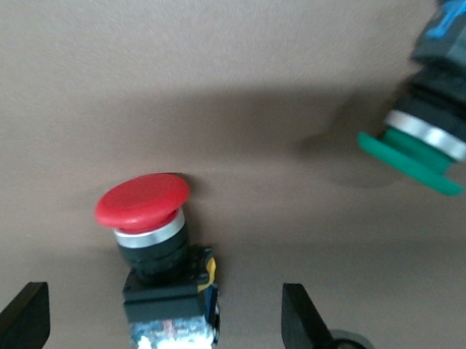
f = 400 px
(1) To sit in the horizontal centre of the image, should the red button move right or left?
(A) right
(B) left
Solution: (A)
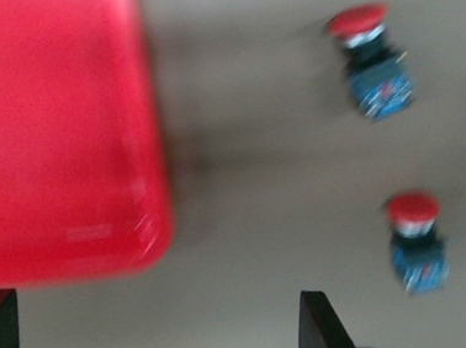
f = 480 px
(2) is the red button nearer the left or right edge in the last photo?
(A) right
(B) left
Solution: (A)
